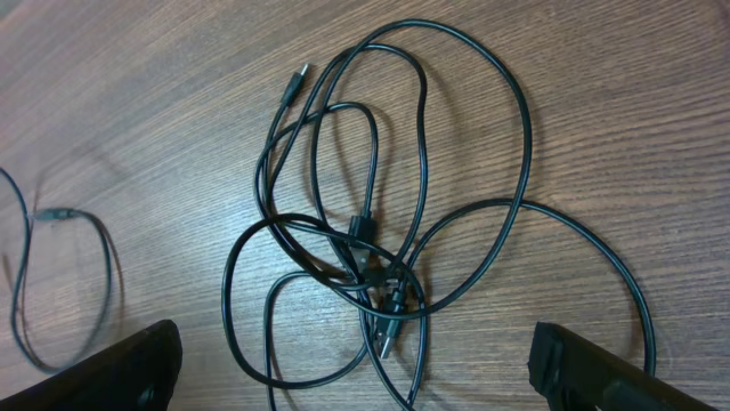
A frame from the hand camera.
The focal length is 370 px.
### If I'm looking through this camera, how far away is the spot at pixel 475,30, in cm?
18.8 cm

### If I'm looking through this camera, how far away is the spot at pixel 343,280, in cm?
20.4 cm

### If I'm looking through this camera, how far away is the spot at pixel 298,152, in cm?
22.8 cm

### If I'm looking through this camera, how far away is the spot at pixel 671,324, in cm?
14.1 cm

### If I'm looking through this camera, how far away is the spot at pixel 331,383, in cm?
20.1 cm

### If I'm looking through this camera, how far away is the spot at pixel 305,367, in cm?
20.9 cm

